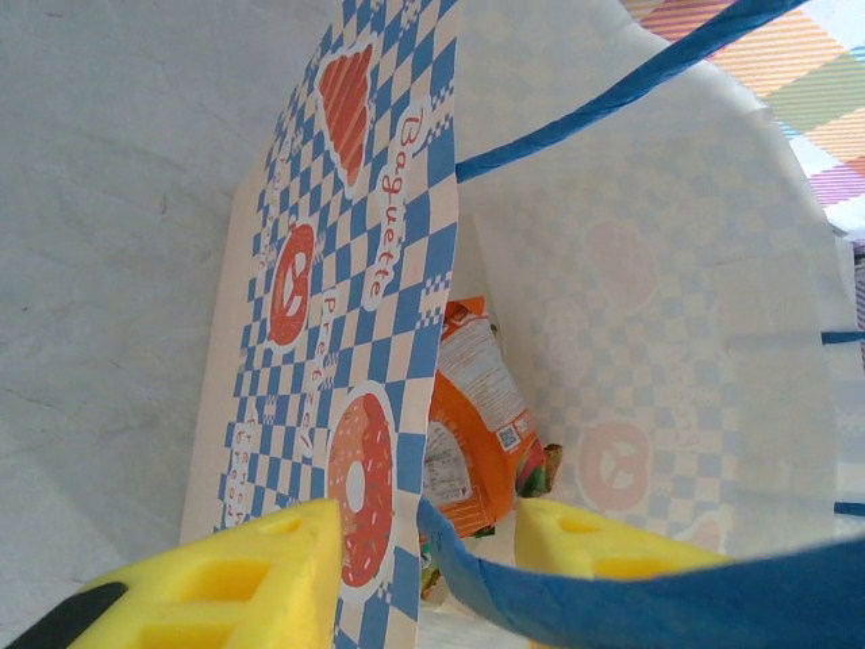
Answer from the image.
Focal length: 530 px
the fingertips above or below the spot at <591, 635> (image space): above
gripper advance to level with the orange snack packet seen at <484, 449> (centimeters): 17.5
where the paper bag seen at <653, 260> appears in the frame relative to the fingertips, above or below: above
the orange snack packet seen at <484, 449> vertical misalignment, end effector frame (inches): down: 4.9
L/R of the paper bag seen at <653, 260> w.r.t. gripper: right
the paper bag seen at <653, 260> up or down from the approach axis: down
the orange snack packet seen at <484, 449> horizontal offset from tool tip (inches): right: 1.3
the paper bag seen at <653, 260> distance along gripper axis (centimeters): 20.9
